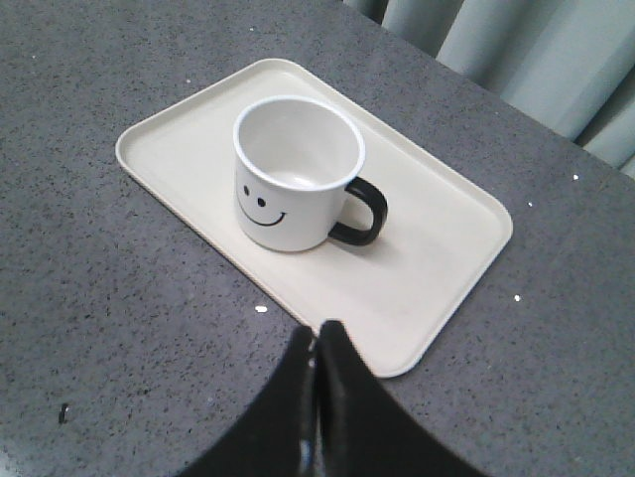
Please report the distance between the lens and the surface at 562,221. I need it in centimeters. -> ~46.5 cm.
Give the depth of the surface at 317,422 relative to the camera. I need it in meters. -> ~0.100 m.
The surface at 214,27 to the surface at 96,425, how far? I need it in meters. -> ~0.425 m.
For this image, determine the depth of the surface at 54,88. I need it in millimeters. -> ~451 mm.
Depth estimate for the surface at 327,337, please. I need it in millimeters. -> ~104 mm.
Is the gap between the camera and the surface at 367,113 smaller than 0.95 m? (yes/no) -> Yes.
